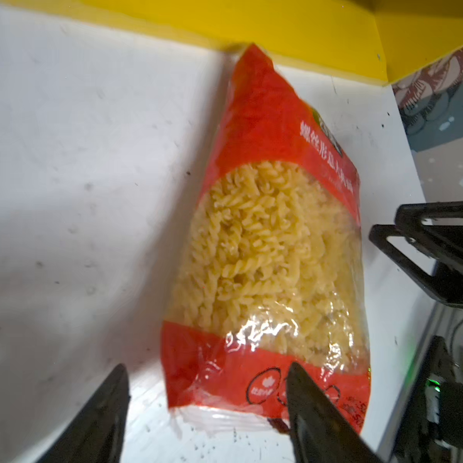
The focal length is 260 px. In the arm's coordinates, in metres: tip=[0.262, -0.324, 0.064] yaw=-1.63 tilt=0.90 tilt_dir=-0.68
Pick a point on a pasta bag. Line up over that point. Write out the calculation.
Pasta bag: at (267, 304)
Spot straight below the gripper: (181, 367)
Gap right in the picture ≈ 0.035 m
Gap up in the picture ≈ 0.022 m
Picture right, in the arm's axes = (cos(yaw), sin(yaw)) = (cos(-1.63), sin(-1.63)) = (-0.059, -0.998)
Picture up, in the arm's axes = (-sin(yaw), cos(yaw)) = (0.998, -0.059)
Move = gap right × picture right + gap up × picture up = 0.035 × (-0.059, -0.998) + 0.022 × (0.998, -0.059) = (0.020, -0.036) m
New position = tip + move = (0.262, -0.324) + (0.020, -0.036) = (0.282, -0.360) m
Distance to move = √(0.020² + (-0.036)²) = 0.041 m
Already lined up (within 0.02 m)? 0.041 ≥ 0.02, so no
